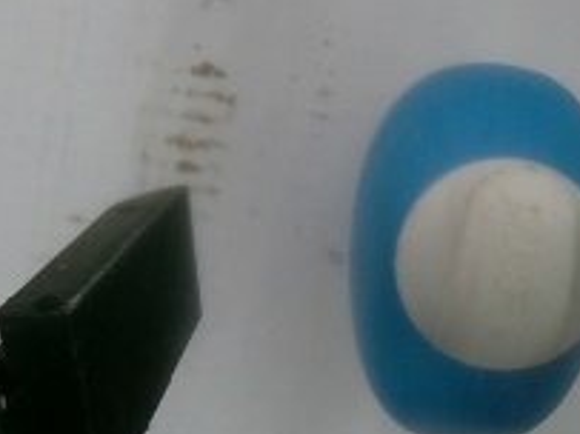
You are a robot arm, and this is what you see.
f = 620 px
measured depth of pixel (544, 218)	81 mm
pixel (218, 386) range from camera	305 mm
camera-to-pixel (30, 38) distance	303 mm
